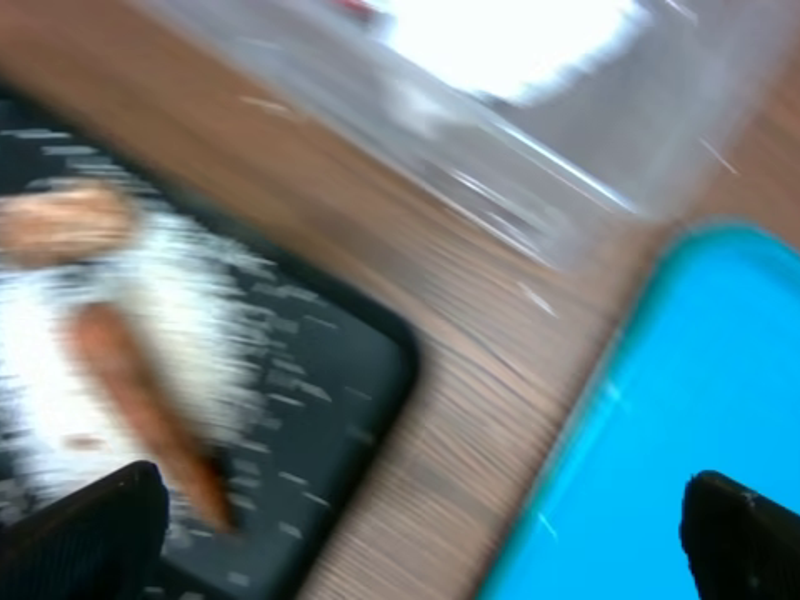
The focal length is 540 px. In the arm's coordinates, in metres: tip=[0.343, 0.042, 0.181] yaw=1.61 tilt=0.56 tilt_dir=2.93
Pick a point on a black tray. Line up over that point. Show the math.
Black tray: at (355, 355)
Where the gripper would land: (369, 397)
Offset right in the picture: about -0.008 m
Offset up in the picture: about 0.021 m
Picture right, in the arm's axes = (cos(yaw), sin(yaw)) = (cos(1.61), sin(1.61)) = (-0.039, 0.999)
Picture up, in the arm's axes = (-sin(yaw), cos(yaw)) = (-0.999, -0.039)
Move = offset right * picture right + offset up * picture up = -0.008 * (-0.039, 0.999) + 0.021 * (-0.999, -0.039) = (-0.021, -0.009) m
Target = tip + move = (0.343, 0.042) + (-0.021, -0.009) = (0.322, 0.033) m
Distance to move = sqrt((-0.021)^2 + (-0.009)^2) = 0.023 m
Lined up before moving (within 0.02 m)? 0.023 >= 0.02, so no
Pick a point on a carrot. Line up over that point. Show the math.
Carrot: at (104, 347)
Where the gripper would land: (369, 397)
Offset right in the picture: about -0.119 m
Offset up in the picture: about 0.024 m
Picture right, in the arm's axes = (cos(yaw), sin(yaw)) = (cos(1.61), sin(1.61)) = (-0.039, 0.999)
Picture up, in the arm's axes = (-sin(yaw), cos(yaw)) = (-0.999, -0.039)
Move = offset right * picture right + offset up * picture up = -0.119 * (-0.039, 0.999) + 0.024 * (-0.999, -0.039) = (-0.019, -0.120) m
Target = tip + move = (0.343, 0.042) + (-0.019, -0.120) = (0.324, -0.078) m
Distance to move = sqrt((-0.019)^2 + (-0.120)^2) = 0.121 m
Lined up before moving (within 0.02 m)? 0.121 >= 0.02, so no
